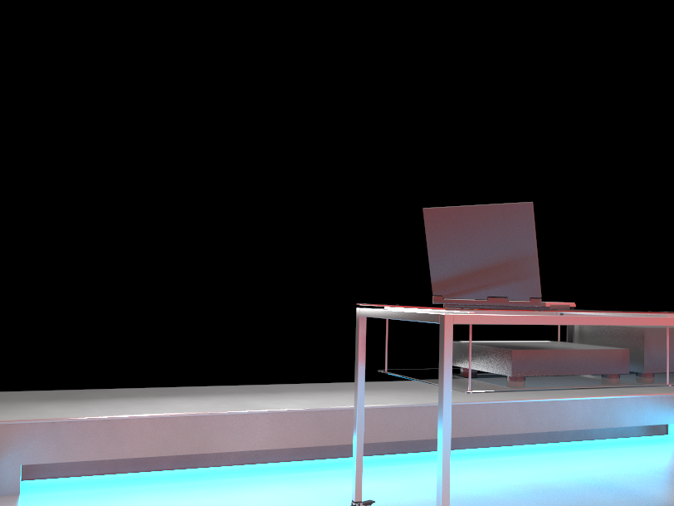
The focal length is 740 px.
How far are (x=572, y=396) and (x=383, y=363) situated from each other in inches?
39.5

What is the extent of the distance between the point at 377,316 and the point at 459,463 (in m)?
1.28

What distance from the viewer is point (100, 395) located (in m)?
3.22

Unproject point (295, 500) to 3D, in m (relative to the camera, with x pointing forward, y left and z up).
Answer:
(2.55, 0.14, -0.86)

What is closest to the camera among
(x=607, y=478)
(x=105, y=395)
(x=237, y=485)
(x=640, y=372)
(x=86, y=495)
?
(x=640, y=372)

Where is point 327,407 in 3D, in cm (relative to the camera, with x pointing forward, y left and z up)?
(301, 4, -63)

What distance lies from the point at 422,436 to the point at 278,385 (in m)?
0.89

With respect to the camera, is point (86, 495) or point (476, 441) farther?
point (476, 441)

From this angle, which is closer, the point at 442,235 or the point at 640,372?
the point at 442,235

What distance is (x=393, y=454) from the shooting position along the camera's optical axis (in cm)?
331

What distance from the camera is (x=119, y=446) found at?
8.84ft

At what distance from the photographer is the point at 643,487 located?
111 inches

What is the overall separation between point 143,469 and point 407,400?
1164 millimetres

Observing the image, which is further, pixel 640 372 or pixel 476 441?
pixel 476 441

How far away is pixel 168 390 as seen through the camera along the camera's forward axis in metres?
3.46

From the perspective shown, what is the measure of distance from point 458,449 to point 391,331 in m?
0.80

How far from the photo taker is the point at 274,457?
3115 millimetres

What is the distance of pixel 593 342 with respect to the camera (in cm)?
248

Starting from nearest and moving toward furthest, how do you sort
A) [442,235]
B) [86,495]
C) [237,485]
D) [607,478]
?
[442,235] → [86,495] → [237,485] → [607,478]

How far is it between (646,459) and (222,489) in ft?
6.34

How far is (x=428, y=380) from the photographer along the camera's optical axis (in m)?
2.09

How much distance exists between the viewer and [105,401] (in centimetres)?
306

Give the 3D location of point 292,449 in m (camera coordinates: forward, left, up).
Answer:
(3.15, 0.19, -0.84)
